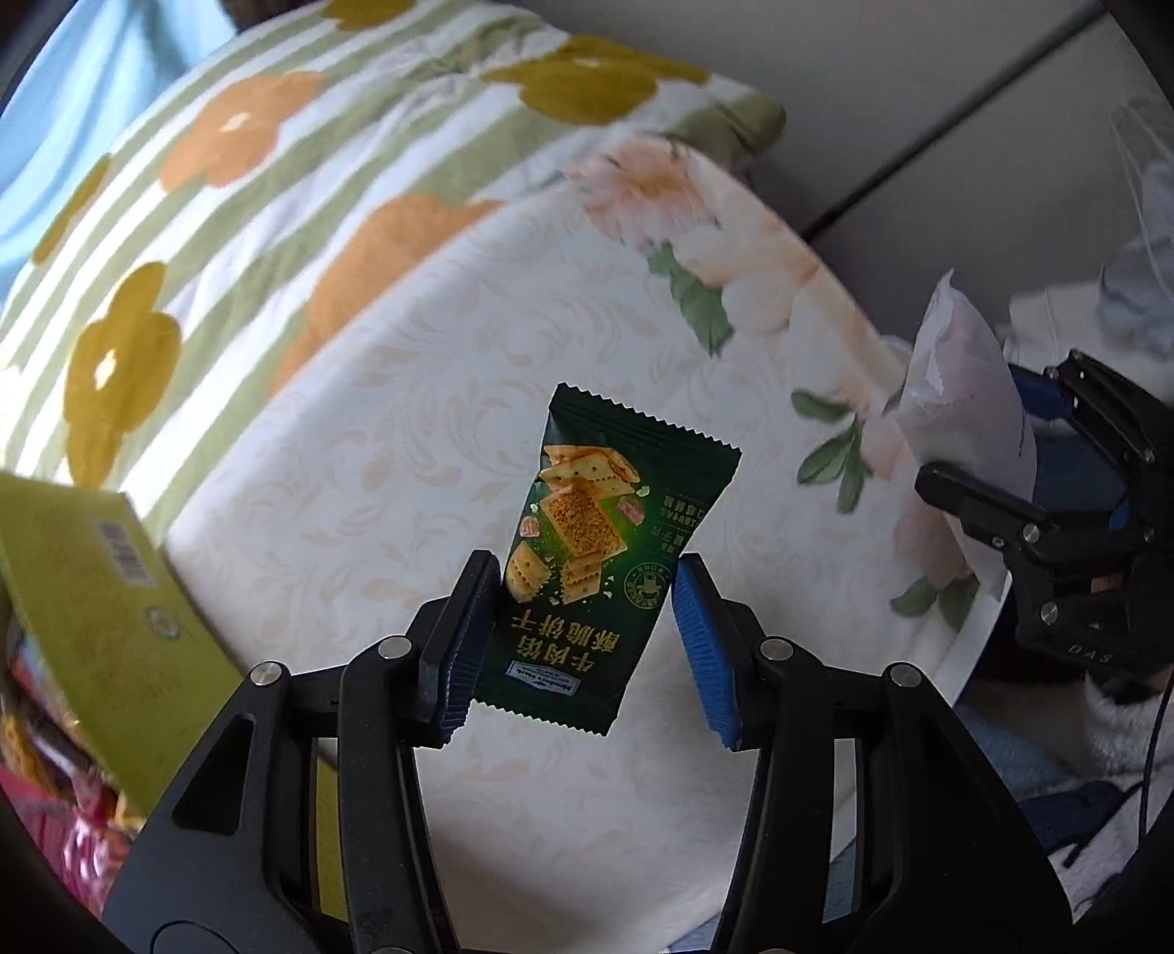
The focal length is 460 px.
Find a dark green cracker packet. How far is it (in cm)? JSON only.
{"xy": [625, 485], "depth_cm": 11.5}
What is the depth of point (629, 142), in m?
0.227
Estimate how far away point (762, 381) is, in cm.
21.8
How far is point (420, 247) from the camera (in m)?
0.350
